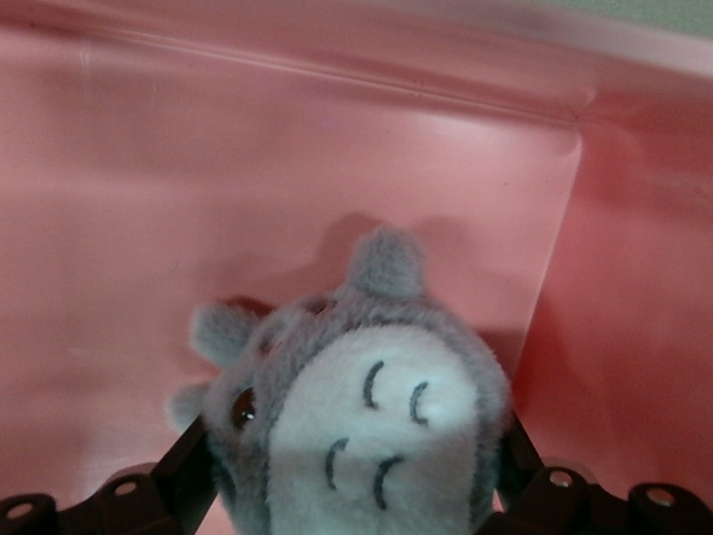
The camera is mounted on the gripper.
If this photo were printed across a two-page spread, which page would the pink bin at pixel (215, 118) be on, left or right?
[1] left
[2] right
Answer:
[1]
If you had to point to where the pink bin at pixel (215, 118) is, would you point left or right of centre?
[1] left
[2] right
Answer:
[1]
